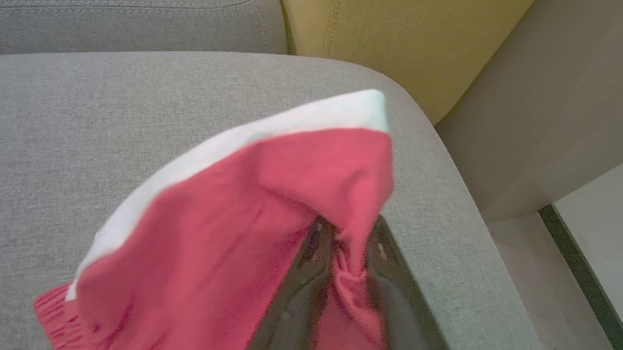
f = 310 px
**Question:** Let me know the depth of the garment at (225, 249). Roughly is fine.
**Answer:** 11 centimetres.

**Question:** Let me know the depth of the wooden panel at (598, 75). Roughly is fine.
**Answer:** 34 centimetres.

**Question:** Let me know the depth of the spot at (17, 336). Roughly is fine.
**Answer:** 14 centimetres.

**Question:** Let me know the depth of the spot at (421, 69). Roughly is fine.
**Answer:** 43 centimetres.

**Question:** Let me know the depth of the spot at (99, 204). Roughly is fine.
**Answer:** 18 centimetres.

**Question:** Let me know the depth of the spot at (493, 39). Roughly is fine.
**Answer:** 41 centimetres.

